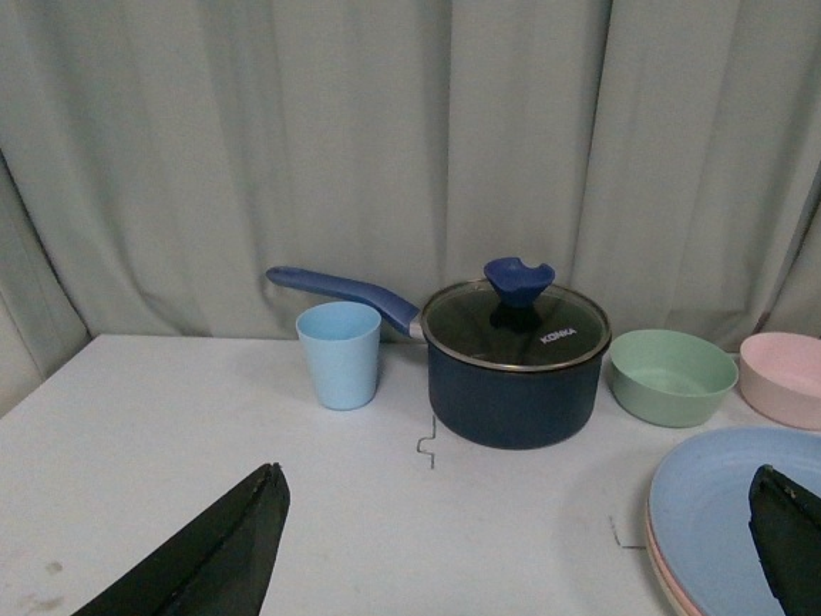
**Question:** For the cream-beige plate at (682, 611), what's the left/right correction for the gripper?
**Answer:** For the cream-beige plate at (682, 611): 12.9 centimeters to the right.

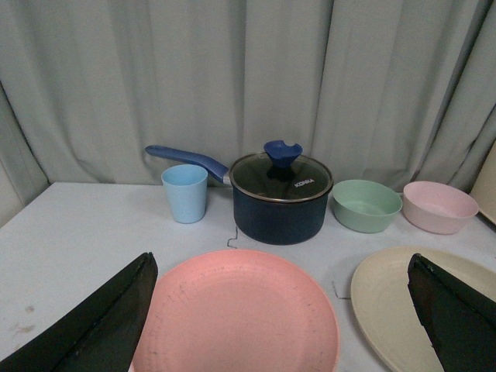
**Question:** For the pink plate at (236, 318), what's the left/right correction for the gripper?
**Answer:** For the pink plate at (236, 318): 2.2 centimeters to the left.

